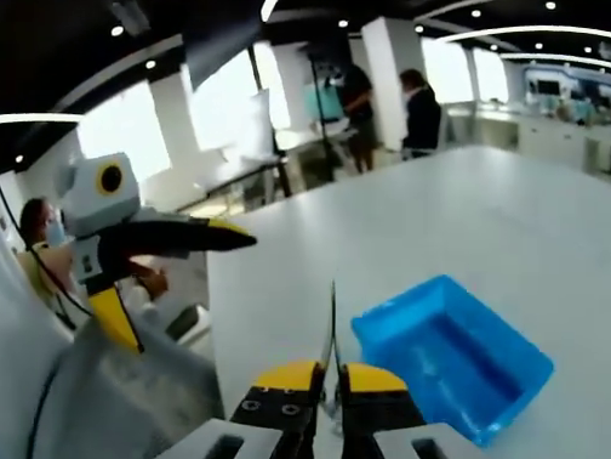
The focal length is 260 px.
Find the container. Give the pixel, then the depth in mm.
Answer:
[452, 356], 212 mm

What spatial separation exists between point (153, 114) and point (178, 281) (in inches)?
141.45

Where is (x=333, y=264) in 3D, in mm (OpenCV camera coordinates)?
(47, 58, 425)

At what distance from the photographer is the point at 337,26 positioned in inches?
132.61

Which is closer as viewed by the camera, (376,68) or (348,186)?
(348,186)

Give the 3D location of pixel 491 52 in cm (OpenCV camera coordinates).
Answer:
(400.4, -404.3, 360.1)

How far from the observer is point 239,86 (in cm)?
354.0

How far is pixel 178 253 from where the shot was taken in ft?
0.730

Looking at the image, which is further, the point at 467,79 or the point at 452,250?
the point at 467,79

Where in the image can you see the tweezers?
[333,333]

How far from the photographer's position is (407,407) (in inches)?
2.41

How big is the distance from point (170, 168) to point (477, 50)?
6.364 m

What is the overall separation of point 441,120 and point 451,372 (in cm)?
164.8

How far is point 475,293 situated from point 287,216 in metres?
0.478

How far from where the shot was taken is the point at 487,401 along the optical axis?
0.152 m

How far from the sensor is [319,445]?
0.562 feet

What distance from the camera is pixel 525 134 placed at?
5.581ft

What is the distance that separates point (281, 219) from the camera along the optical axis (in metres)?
0.654

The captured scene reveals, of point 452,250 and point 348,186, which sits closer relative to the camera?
point 452,250
